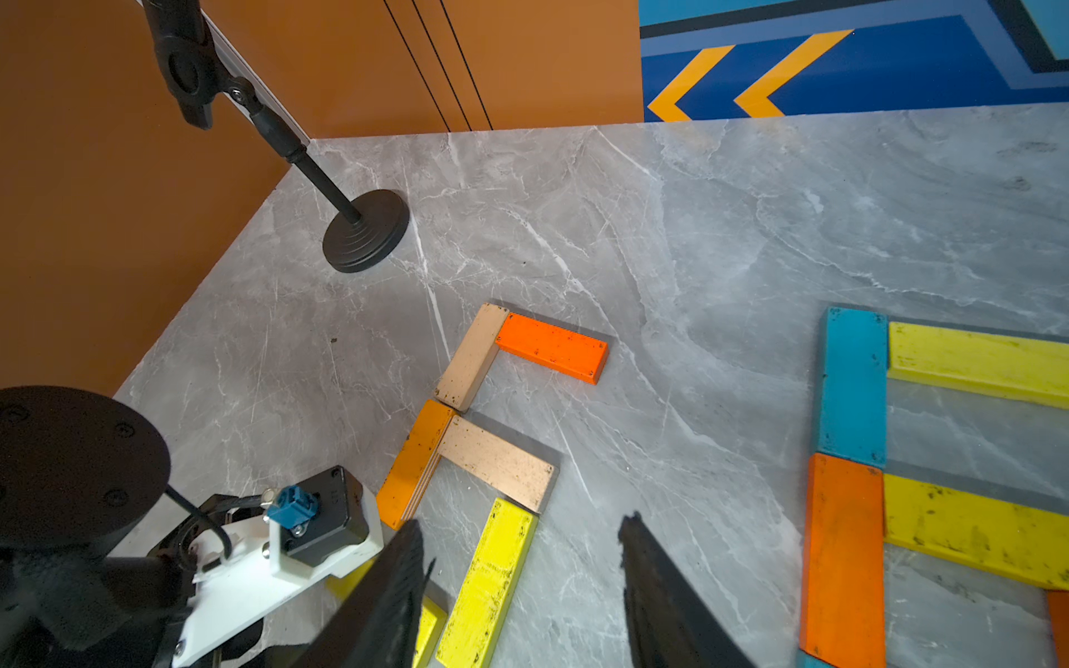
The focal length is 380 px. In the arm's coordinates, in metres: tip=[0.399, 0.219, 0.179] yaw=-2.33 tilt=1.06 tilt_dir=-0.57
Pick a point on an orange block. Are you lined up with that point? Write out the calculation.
Orange block: pixel (844, 638)
Going straight down, the gripper lands at: (612, 566)
Gap right in the picture ~ 0.104 m
Gap up in the picture ~ -0.027 m
Picture right, in the arm's axes = (cos(yaw), sin(yaw)) = (cos(-2.33), sin(-2.33)) = (-0.688, -0.725)
Picture up, in the arm's axes = (-sin(yaw), cos(yaw)) = (0.725, -0.688)
Move = gap right * picture right + gap up * picture up = 0.104 * (-0.688, -0.725) + (-0.027) * (0.725, -0.688) = (-0.091, -0.057) m
New position = tip + move = (0.399, 0.219) + (-0.091, -0.057) = (0.308, 0.162) m
Distance to move = sqrt((-0.091)**2 + (-0.057)**2) = 0.107 m
Lined up (within 0.02 m)? 0.107 >= 0.02, so no
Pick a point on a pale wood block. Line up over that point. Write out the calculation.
Pale wood block: pixel (465, 372)
Going straight down, the gripper lands at: (612, 566)
Gap right in the picture ~ -0.101 m
Gap up in the picture ~ 0.128 m
Picture right, in the arm's axes = (cos(yaw), sin(yaw)) = (cos(-2.33), sin(-2.33)) = (-0.688, -0.725)
Picture up, in the arm's axes = (-sin(yaw), cos(yaw)) = (0.725, -0.688)
Move = gap right * picture right + gap up * picture up = -0.101 * (-0.688, -0.725) + 0.128 * (0.725, -0.688) = (0.162, -0.015) m
New position = tip + move = (0.399, 0.219) + (0.162, -0.015) = (0.561, 0.204) m
Distance to move = sqrt(0.162**2 + (-0.015)**2) = 0.163 m
Already lined up (within 0.02 m)? 0.163 >= 0.02, so no
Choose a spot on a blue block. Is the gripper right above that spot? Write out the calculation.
Blue block: pixel (852, 425)
Going straight down, the gripper lands at: (612, 566)
Gap right in the picture ~ 0.141 m
Gap up in the picture ~ 0.062 m
Picture right, in the arm's axes = (cos(yaw), sin(yaw)) = (cos(-2.33), sin(-2.33)) = (-0.688, -0.725)
Picture up, in the arm's axes = (-sin(yaw), cos(yaw)) = (0.725, -0.688)
Move = gap right * picture right + gap up * picture up = 0.141 * (-0.688, -0.725) + 0.062 * (0.725, -0.688) = (-0.052, -0.145) m
New position = tip + move = (0.399, 0.219) + (-0.052, -0.145) = (0.347, 0.074) m
Distance to move = sqrt((-0.052)**2 + (-0.145)**2) = 0.154 m
Lined up (within 0.02 m)? 0.154 >= 0.02, so no
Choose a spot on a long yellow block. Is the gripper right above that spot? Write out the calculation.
Long yellow block: pixel (966, 363)
Going straight down, the gripper lands at: (612, 566)
Gap right in the picture ~ 0.204 m
Gap up in the picture ~ 0.087 m
Picture right, in the arm's axes = (cos(yaw), sin(yaw)) = (cos(-2.33), sin(-2.33)) = (-0.688, -0.725)
Picture up, in the arm's axes = (-sin(yaw), cos(yaw)) = (0.725, -0.688)
Move = gap right * picture right + gap up * picture up = 0.204 * (-0.688, -0.725) + 0.087 * (0.725, -0.688) = (-0.077, -0.208) m
New position = tip + move = (0.399, 0.219) + (-0.077, -0.208) = (0.322, 0.011) m
Distance to move = sqrt((-0.077)**2 + (-0.208)**2) = 0.222 m
Lined up (within 0.02 m)? 0.222 >= 0.02, so no
